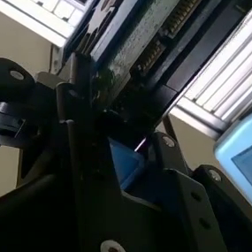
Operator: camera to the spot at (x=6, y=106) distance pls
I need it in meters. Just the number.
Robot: 0.095
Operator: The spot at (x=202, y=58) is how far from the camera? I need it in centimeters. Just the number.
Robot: 11.6
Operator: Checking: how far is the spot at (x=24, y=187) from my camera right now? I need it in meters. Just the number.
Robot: 0.078
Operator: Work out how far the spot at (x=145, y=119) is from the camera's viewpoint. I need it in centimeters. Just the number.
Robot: 12.4
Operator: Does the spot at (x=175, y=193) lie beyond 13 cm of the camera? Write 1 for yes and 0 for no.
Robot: 0
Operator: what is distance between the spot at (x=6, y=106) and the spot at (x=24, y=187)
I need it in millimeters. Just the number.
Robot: 28
